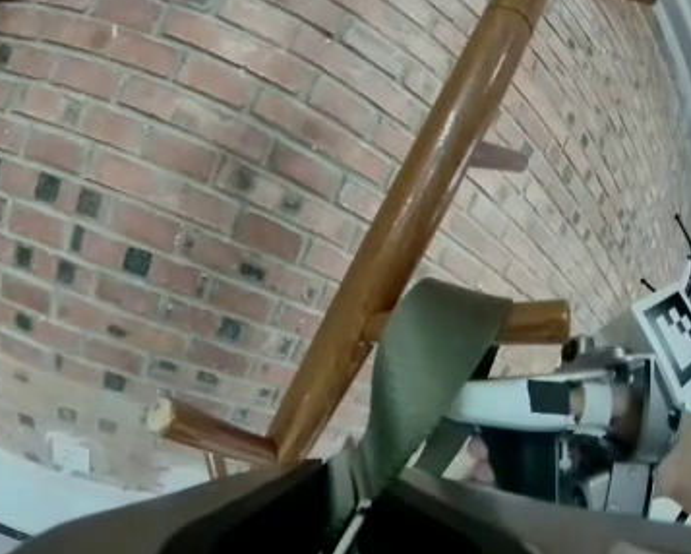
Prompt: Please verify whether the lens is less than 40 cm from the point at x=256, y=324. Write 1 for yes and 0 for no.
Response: 0

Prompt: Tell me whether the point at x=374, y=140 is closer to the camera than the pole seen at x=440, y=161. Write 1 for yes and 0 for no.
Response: 0

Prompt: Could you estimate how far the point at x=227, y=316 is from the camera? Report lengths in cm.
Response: 46.7 cm

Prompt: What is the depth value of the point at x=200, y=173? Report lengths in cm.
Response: 39.8 cm

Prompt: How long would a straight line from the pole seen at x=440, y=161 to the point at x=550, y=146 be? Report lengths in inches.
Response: 26.2 in

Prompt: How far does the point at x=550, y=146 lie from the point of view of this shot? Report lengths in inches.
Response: 23.1 in

